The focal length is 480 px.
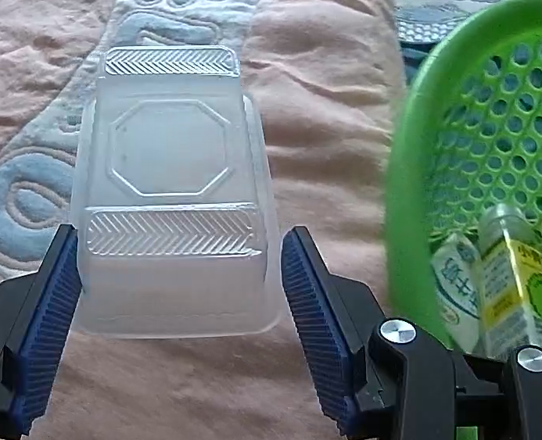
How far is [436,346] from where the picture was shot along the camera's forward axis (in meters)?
0.08

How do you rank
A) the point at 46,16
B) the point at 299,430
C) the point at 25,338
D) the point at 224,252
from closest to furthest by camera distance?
the point at 25,338 → the point at 224,252 → the point at 299,430 → the point at 46,16

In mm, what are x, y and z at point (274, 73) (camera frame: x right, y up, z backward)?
(2, 62, -201)

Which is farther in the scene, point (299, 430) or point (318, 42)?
point (318, 42)

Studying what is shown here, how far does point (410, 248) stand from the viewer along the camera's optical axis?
0.15 m

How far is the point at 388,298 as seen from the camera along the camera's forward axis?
0.15 metres

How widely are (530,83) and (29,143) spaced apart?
269 millimetres

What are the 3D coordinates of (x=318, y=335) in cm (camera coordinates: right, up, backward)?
(1.0, -2.3, -9.5)

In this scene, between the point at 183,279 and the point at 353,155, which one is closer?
the point at 183,279

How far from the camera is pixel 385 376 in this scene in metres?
0.08

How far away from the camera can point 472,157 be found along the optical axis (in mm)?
300

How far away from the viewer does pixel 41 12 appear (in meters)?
0.23

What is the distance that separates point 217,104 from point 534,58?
0.20 m

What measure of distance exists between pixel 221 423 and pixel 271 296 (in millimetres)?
47

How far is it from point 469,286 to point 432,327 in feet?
0.69

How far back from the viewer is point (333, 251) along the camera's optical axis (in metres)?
0.16

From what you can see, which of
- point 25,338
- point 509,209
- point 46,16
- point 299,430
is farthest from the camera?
point 509,209

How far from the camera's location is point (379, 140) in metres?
0.18

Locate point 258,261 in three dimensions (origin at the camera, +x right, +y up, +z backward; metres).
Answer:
(-0.003, -0.010, -0.114)

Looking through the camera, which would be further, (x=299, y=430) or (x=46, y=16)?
(x=46, y=16)

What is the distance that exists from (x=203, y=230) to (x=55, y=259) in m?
0.04

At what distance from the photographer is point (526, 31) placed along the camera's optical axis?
0.21m
